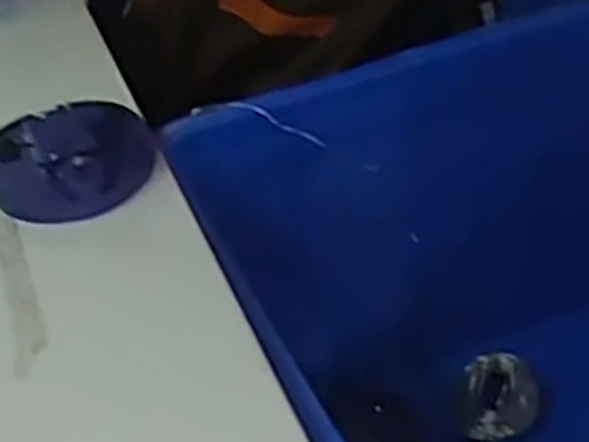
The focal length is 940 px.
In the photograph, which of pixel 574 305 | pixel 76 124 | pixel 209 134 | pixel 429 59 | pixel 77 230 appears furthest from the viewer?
pixel 574 305

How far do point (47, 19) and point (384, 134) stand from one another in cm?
29.1

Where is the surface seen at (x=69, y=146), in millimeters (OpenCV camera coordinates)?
(-137, -45, 564)

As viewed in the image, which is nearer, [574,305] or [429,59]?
[429,59]

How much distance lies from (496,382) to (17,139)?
49.9cm

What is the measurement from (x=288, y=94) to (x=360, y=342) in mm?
261

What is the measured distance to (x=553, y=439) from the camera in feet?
3.151

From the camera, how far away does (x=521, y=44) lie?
776 millimetres

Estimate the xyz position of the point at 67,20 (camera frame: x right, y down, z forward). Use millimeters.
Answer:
(-185, -163, 753)

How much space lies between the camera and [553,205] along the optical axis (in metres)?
0.951

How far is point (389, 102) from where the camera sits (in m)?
0.723

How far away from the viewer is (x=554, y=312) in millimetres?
1015

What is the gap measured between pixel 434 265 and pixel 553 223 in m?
0.147

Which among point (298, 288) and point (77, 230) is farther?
point (298, 288)

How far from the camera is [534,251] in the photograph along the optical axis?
3.219 feet

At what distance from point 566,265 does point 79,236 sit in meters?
0.631

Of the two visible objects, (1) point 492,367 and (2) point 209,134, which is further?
(1) point 492,367

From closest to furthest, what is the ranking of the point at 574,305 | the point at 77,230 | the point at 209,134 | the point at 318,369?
the point at 77,230, the point at 209,134, the point at 318,369, the point at 574,305

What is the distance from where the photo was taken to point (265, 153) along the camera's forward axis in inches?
26.50

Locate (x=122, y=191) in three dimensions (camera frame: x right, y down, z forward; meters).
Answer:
(-0.099, -0.017, 0.537)

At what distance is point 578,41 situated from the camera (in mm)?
809

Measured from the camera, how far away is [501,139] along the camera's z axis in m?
0.871

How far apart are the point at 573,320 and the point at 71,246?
2.055ft
